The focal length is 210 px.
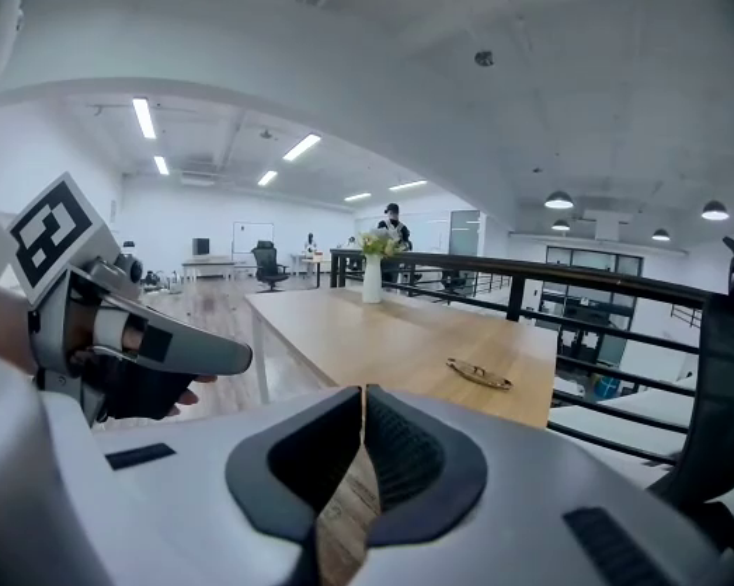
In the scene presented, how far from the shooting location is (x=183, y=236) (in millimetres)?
4482

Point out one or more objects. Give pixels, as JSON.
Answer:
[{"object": "black railing", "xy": [570, 274]}]

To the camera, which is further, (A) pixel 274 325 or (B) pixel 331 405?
(A) pixel 274 325

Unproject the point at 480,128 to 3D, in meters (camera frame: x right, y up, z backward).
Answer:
(1.859, 2.646, -2.626)

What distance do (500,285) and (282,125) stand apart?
643.6 cm

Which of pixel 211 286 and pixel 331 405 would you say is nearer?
pixel 331 405

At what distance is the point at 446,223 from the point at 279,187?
16.056 feet

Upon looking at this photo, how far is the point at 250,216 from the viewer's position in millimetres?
5369

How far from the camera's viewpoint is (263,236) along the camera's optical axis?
556.2 centimetres

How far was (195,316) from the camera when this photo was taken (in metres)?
2.603

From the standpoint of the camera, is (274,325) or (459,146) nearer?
(274,325)

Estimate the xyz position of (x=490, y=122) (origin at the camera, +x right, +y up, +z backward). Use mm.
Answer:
(1944, 2631, -2445)

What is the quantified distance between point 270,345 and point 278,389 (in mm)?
779

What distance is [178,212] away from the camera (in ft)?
14.217

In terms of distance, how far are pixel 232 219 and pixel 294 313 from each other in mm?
5981

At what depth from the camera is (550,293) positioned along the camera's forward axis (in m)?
5.273

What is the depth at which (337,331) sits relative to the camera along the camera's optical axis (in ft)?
2.121

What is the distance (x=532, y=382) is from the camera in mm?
382
